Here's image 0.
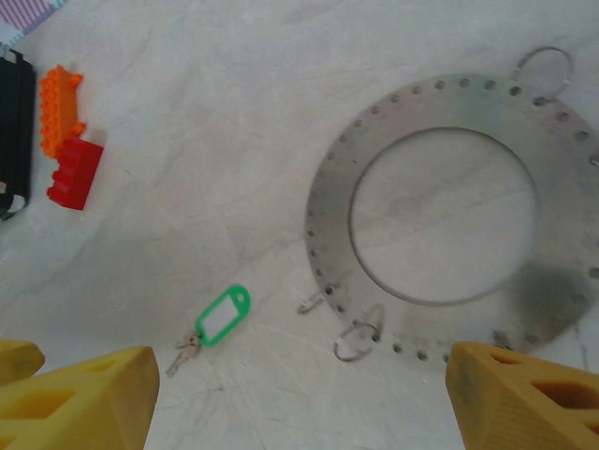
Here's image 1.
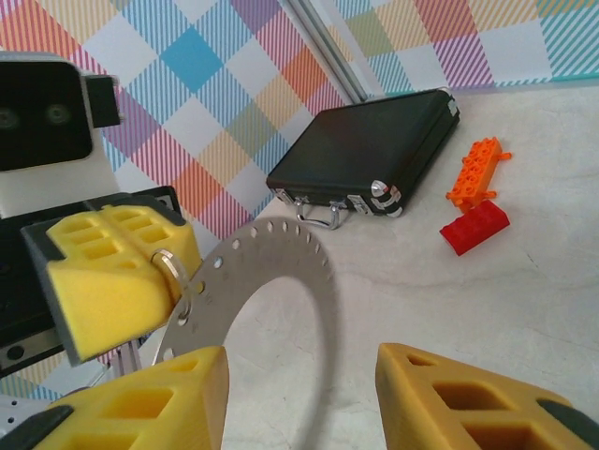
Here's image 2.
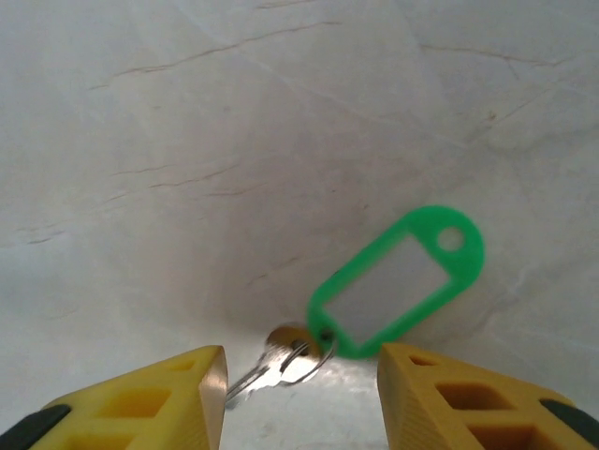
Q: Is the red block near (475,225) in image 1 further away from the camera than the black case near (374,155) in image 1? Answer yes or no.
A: No
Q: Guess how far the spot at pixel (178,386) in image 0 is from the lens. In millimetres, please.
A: 246 millimeters
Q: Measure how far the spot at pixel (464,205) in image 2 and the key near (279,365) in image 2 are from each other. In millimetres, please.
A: 66 millimeters
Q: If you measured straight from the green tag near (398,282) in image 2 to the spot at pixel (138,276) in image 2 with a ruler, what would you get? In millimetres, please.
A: 78 millimeters
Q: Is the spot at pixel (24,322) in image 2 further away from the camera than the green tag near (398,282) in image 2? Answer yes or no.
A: Yes
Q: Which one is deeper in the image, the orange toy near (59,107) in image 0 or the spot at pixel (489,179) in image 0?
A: The orange toy near (59,107) in image 0
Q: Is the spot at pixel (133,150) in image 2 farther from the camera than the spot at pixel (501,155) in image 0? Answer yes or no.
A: No
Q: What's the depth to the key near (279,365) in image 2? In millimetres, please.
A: 105 millimeters
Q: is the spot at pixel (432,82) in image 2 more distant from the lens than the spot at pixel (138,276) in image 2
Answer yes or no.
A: No
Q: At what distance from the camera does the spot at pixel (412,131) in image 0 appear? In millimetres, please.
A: 190 millimeters
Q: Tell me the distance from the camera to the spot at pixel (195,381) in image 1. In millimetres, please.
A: 72 millimeters
